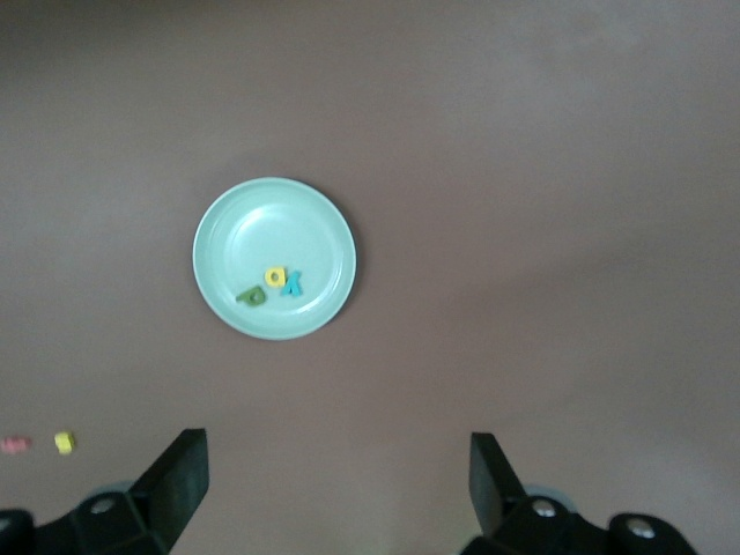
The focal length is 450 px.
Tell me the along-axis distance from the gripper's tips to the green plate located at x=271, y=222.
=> 0.404m.
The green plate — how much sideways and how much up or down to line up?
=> Left 0.111m; up 0.084m.
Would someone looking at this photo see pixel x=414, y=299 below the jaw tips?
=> No.
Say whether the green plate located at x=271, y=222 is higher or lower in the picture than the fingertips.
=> Higher.
